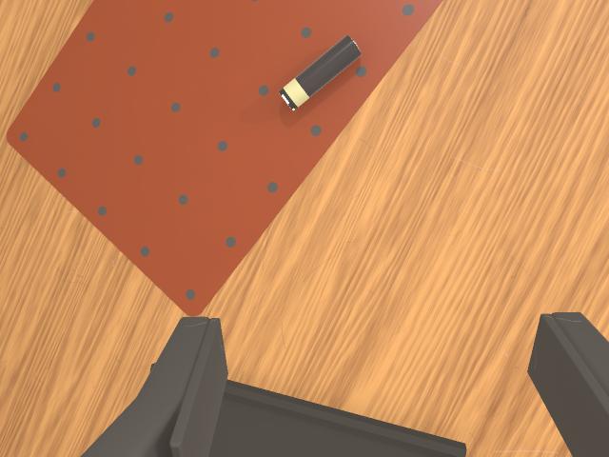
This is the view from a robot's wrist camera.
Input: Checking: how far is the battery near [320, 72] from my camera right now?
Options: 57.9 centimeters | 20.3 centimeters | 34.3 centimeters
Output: 34.3 centimeters
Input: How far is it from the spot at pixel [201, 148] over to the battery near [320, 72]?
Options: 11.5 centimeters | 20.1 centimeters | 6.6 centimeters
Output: 11.5 centimeters
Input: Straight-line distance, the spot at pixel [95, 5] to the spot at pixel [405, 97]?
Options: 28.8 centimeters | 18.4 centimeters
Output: 28.8 centimeters
